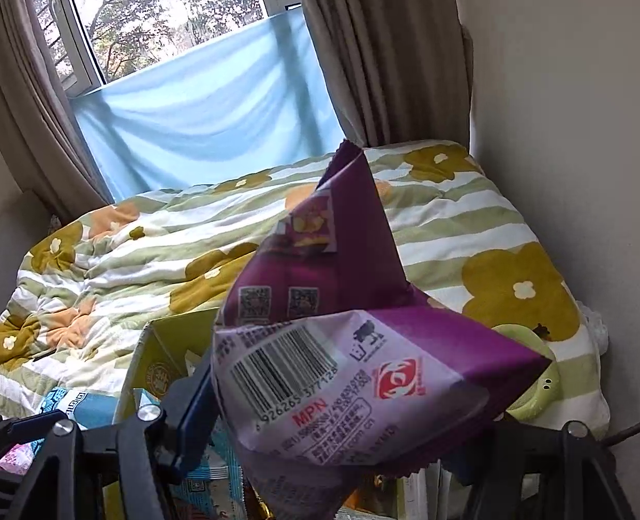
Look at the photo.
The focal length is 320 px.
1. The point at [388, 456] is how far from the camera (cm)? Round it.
Approximately 6 centimeters.
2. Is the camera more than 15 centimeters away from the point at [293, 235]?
No.
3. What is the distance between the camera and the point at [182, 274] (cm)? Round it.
Approximately 84 centimeters.
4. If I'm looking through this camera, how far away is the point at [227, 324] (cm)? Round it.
Approximately 9 centimeters.
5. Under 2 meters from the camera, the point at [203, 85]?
Yes.
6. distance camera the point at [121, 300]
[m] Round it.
Approximately 0.84 meters.
